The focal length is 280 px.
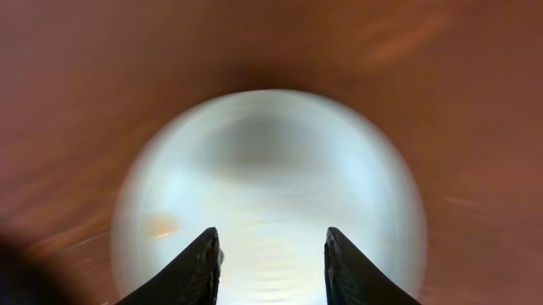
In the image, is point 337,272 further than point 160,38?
No

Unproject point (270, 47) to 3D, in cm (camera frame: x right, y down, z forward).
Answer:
(0.1, -8.7, 23.1)

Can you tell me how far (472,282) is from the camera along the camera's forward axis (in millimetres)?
183

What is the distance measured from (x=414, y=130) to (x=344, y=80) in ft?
0.215

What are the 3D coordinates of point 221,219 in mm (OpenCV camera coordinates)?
(-35, 50, 199)

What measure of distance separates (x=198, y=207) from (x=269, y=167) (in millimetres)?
60

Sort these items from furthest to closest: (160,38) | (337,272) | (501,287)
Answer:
(160,38), (501,287), (337,272)

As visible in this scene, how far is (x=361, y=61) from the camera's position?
8.82 inches

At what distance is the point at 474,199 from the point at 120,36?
1.022 feet

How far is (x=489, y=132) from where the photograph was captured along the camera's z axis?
205mm

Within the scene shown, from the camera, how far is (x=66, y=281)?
0.651 ft

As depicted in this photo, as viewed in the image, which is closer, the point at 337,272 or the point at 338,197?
the point at 337,272

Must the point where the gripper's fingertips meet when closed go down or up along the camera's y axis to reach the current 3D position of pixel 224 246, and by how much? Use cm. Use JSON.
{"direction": "down", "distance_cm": 3.3}

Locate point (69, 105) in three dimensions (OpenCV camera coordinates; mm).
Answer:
(-166, -38, 227)

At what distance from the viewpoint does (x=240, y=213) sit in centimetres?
19.9

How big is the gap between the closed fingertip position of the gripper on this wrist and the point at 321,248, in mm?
108

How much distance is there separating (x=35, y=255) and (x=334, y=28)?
29.5 centimetres

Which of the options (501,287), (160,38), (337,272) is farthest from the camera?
(160,38)

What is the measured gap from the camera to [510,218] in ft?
0.627

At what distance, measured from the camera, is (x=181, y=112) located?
0.221m

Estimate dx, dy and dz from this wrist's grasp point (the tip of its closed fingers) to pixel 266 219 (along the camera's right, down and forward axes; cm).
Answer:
(-0.1, 1.4, 10.3)

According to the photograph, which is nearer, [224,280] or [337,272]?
[337,272]

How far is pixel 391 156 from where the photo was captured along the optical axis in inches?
8.06

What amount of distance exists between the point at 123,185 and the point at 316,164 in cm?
14.9

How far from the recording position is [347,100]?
0.216 meters

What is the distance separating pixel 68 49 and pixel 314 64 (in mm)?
214

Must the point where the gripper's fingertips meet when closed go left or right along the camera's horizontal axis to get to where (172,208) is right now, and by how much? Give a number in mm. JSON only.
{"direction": "left", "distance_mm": 71}
